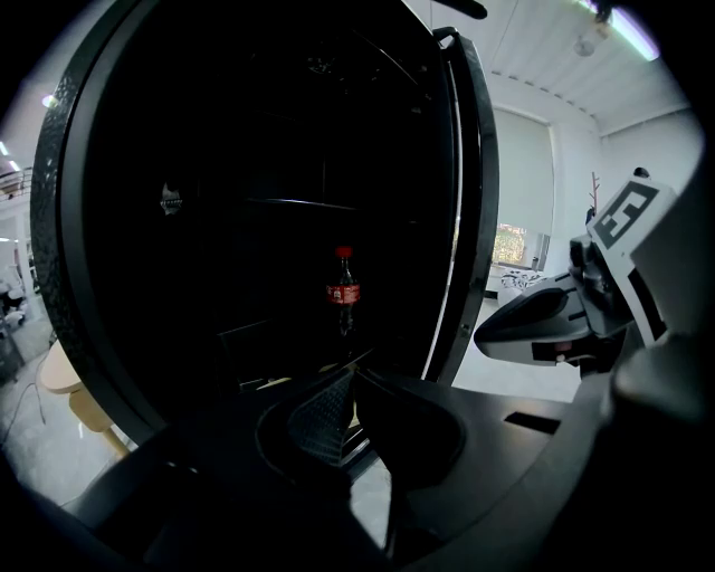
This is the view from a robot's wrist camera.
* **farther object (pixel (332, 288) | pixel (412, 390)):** Pixel (332, 288)
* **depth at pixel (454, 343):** 8.8 inches
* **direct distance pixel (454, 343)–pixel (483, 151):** 10.3 inches
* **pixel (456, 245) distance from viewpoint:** 7.9 inches
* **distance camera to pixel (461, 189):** 7.1 inches
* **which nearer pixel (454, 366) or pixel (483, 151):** Pixel (483, 151)
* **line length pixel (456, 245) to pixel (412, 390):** 7.8 inches
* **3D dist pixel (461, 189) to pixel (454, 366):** 10.5 inches
